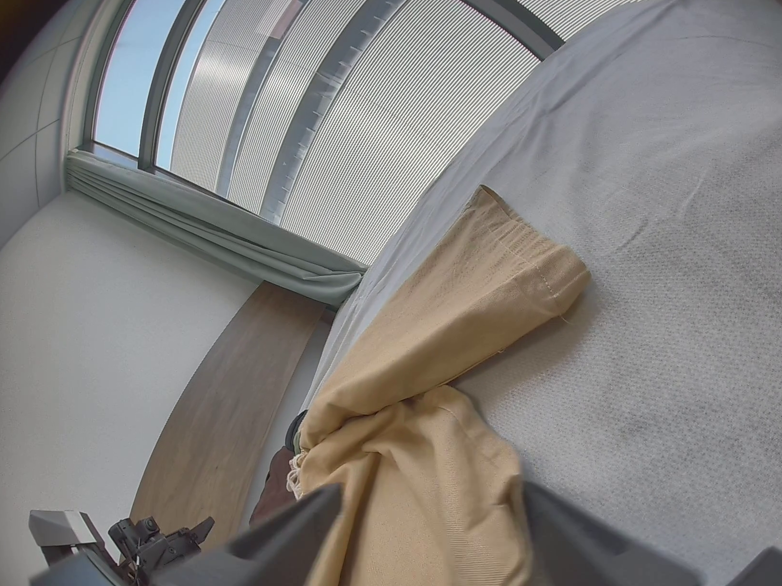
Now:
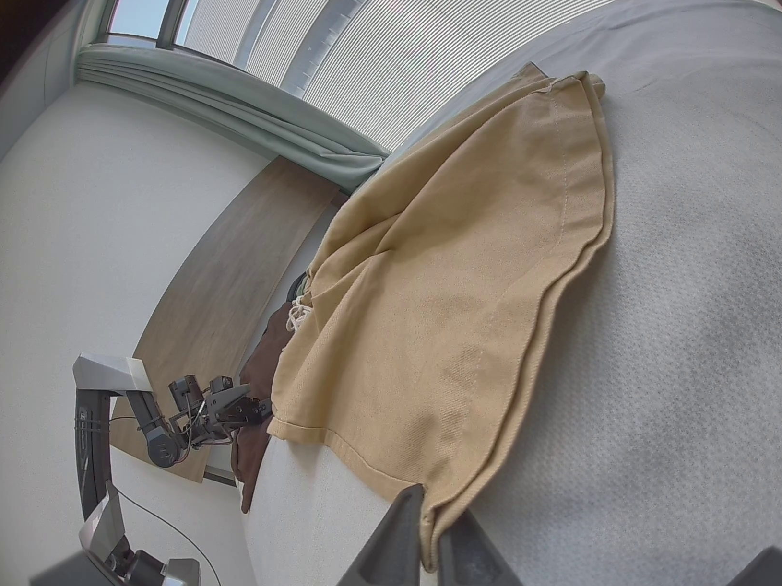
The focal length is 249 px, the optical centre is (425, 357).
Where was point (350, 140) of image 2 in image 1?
[329, 261]
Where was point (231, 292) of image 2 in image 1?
[230, 423]
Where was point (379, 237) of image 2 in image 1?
[359, 442]
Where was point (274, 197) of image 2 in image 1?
[264, 323]
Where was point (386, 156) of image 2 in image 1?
[363, 273]
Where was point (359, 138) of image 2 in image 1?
[336, 258]
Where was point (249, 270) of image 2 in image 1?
[247, 400]
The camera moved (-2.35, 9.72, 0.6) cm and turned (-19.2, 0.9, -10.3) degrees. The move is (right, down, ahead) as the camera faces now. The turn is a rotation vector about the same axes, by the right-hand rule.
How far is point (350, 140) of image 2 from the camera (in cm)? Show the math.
In image 1: (329, 261)
Lens distortion: too large to triangulate
Depth by eye ≈ 90.1 cm
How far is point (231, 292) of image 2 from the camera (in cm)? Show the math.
In image 1: (230, 423)
Lens distortion: too large to triangulate
Depth by eye ≈ 79.5 cm
